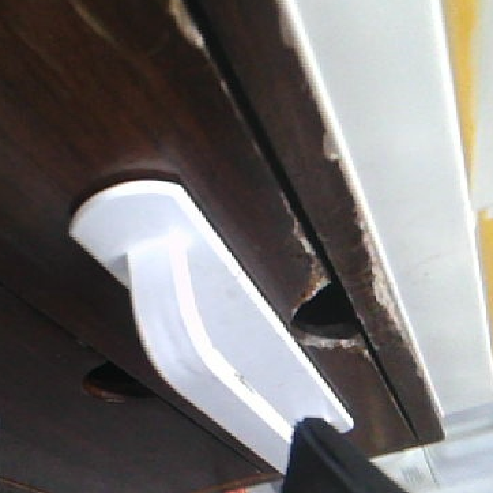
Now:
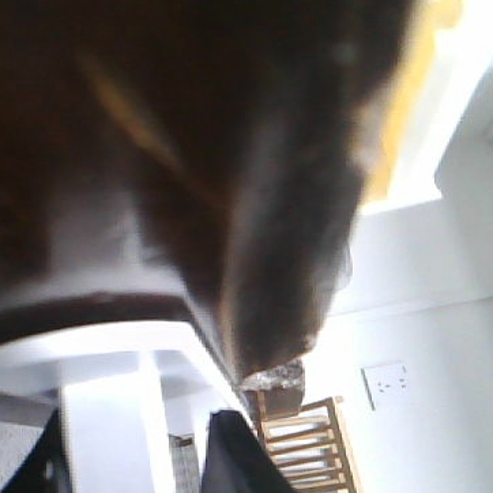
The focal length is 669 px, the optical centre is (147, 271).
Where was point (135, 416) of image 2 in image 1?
moved
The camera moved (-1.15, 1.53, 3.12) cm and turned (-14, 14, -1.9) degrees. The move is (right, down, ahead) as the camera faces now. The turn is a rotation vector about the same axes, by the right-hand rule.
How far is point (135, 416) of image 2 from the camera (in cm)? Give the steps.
Match in image 1: it moved, so can't triangulate
Estimated depth ≈ 8.7 cm
